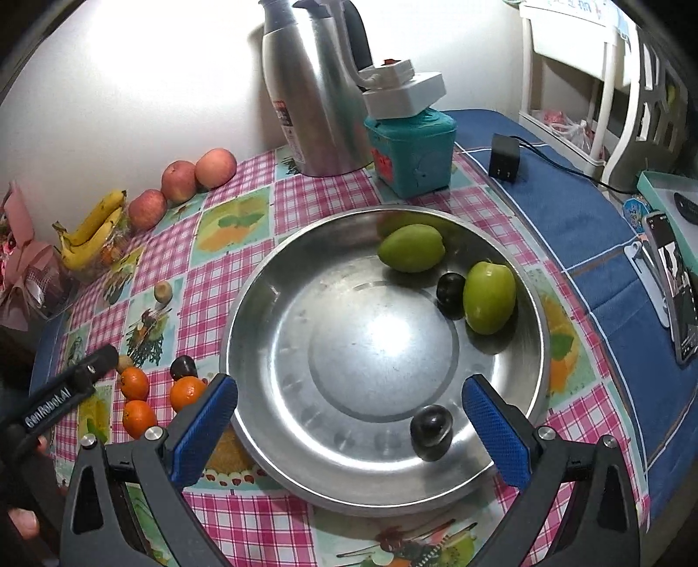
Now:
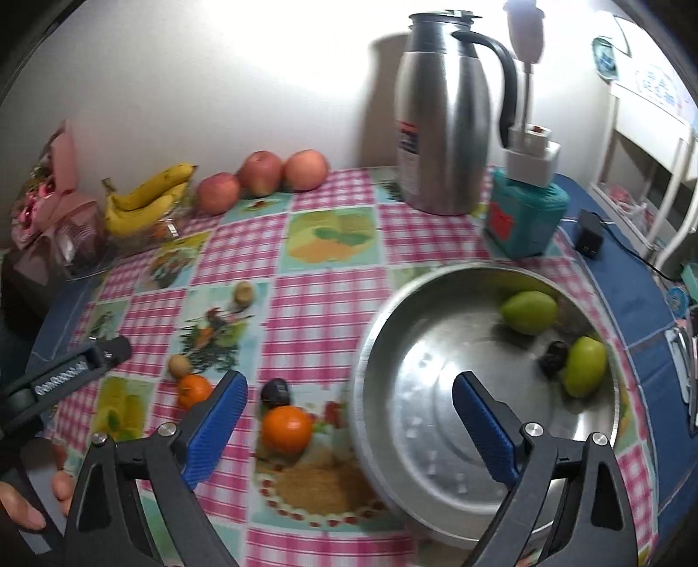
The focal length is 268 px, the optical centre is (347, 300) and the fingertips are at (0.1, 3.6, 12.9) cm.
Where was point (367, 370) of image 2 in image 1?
[237, 334]
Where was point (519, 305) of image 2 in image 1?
[393, 242]
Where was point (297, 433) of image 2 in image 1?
[192, 400]
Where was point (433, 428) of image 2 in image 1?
[311, 382]
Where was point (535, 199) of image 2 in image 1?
[404, 131]
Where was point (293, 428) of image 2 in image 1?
[188, 395]
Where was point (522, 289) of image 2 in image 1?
[400, 226]
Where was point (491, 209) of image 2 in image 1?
[374, 155]
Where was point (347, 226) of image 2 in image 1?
[245, 210]
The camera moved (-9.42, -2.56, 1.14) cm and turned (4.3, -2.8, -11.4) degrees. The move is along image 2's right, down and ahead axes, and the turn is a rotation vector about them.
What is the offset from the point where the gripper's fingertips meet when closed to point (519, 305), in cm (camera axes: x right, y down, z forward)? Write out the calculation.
Same point in image 1: (393, 242)
Lens distortion: too large to triangulate
Depth ≈ 19.5 cm
Right of the camera ≈ 14.6 cm
Down from the camera ≈ 0.4 cm
Offset = (right, down, depth) - fingertips = (14.6, 0.4, 19.5) - (0.1, 3.6, 12.9) = (14.5, -3.2, 6.6) cm
Between the fingers? no
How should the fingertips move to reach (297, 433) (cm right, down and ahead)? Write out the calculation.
Same point in image 1: (192, 400)
Lens distortion: too large to triangulate
Depth ≈ 16.2 cm
Right of the camera ≈ -3.4 cm
Down from the camera ≈ 9.0 cm
Offset = (right, down, depth) - fingertips = (-3.4, 9.0, 16.2) - (0.1, 3.6, 12.9) = (-3.5, 5.4, 3.3) cm
Between the fingers? no
